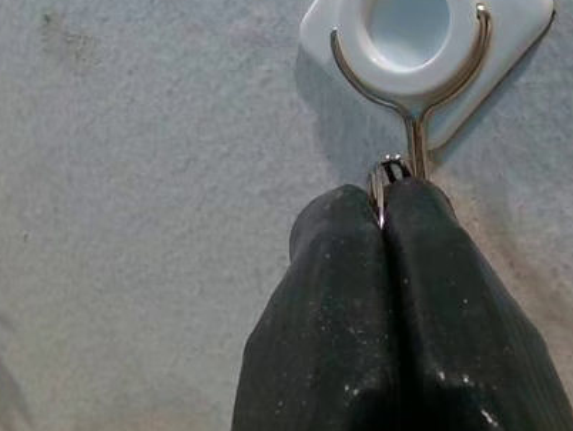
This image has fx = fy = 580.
> Determine whether point (36,231) is located at a distance greater than 400 mm from the camera. Yes or no?
no
> please estimate depth for point (375,170)
Its depth is about 125 mm.
> Can you tell how far point (282,126) is from the camera?
Looks like 140 mm.
> Give me the range from the camera to point (60,377).
About 225 mm.
> Along the camera's optical axis, how much farther is point (197,114) than point (372,123)?
by 30 mm
> What's the z-distance of point (558,23) from the camera?
It's 99 mm away.
